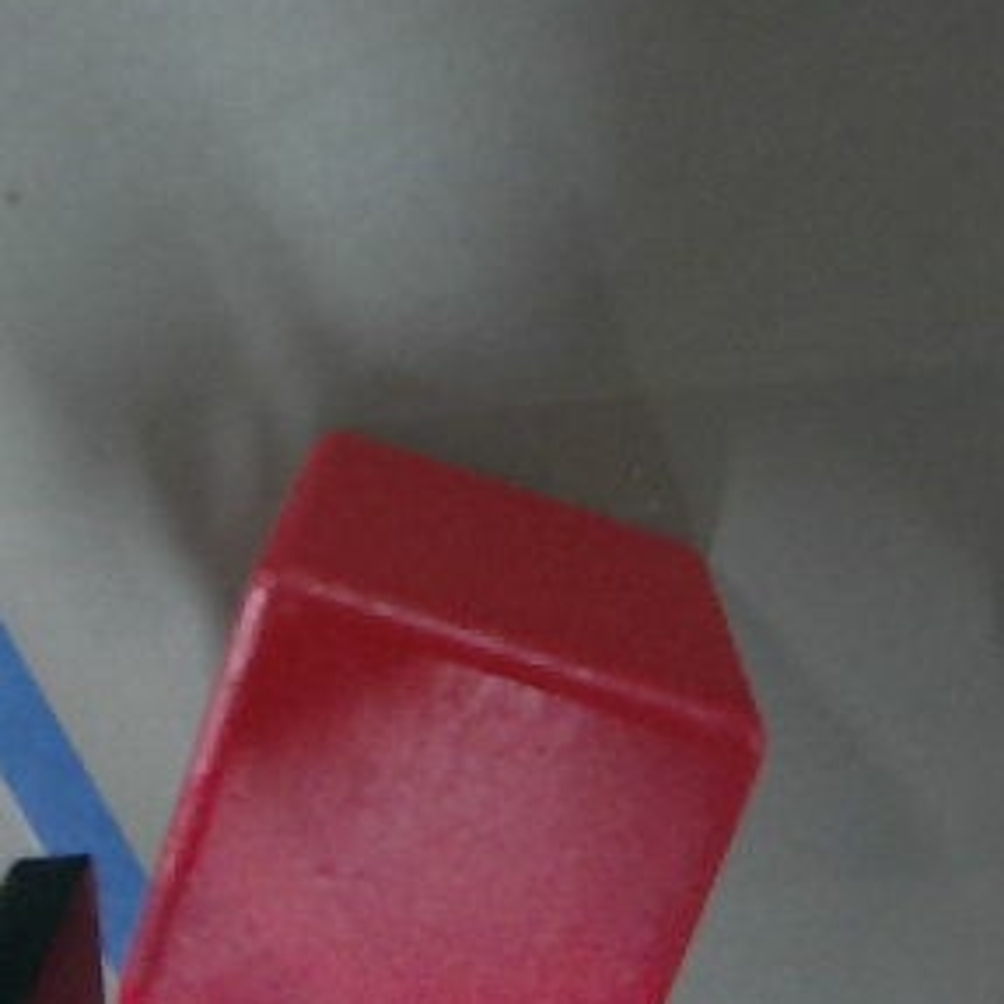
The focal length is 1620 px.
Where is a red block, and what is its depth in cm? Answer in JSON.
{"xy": [474, 767], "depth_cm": 14.7}
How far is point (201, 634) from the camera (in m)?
0.20
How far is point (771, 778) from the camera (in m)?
0.20
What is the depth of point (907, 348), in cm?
18.9
